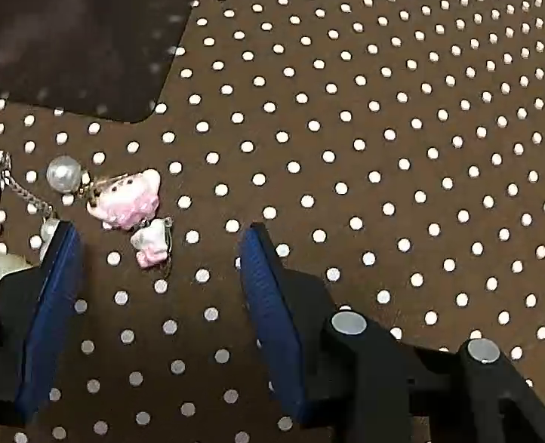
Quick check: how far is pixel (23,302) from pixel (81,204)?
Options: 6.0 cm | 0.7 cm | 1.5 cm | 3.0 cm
6.0 cm
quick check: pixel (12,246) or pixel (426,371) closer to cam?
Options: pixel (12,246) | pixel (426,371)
pixel (426,371)
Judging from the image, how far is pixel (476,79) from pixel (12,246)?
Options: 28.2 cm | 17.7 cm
17.7 cm
